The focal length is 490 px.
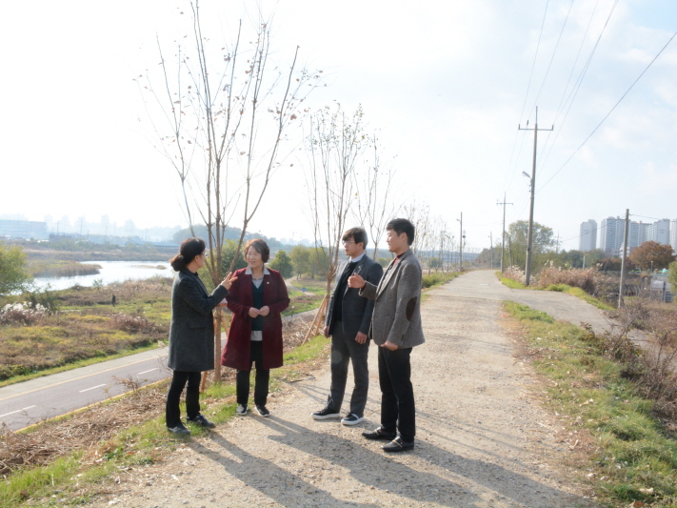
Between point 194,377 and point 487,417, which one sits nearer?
point 194,377

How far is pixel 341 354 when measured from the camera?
4740 mm

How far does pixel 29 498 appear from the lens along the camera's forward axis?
10.5 feet

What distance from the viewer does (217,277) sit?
7029mm

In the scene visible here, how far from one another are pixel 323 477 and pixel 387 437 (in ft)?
2.93

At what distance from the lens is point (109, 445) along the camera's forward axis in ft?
13.4

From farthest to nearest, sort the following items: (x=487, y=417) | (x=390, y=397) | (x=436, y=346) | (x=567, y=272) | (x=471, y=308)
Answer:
(x=567, y=272), (x=471, y=308), (x=436, y=346), (x=487, y=417), (x=390, y=397)

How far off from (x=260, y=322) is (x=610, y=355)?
6773 millimetres

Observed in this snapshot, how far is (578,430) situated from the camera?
15.9ft

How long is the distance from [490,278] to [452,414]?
42.7 metres

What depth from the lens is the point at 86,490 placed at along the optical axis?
322 centimetres

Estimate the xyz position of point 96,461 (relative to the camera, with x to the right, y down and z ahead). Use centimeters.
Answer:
(-188, 161, 377)

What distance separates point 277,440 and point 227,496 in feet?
3.46

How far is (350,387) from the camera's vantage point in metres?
6.37

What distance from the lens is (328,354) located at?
29.0 feet

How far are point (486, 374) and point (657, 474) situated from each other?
12.5 ft

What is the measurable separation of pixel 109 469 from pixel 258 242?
2.25 m

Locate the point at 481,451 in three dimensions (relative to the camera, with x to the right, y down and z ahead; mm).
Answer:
(1214, 1679, 4215)

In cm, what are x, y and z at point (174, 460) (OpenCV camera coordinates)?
(-126, 159, 375)

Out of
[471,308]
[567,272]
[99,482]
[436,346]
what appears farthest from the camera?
[567,272]

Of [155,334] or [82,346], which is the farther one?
[155,334]

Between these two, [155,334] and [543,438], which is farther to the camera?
[155,334]

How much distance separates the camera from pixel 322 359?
27.4ft
